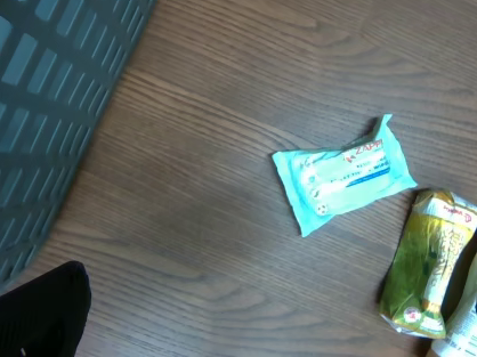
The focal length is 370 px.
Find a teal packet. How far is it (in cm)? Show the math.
Location: (336, 180)
Opposite edges: (287, 196), (402, 152)
Span in pixels = √((402 − 287)² + (196 − 152)²) = 123 px
True span ≈ 12.2 cm
Depth = focal length × true span ÷ span in pixels = 370 × 12.2 ÷ 123 = 36.7 cm
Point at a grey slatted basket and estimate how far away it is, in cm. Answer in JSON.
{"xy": [31, 13], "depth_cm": 17.7}
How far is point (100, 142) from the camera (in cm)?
36.1
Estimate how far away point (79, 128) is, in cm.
30.0
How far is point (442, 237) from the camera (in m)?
0.34
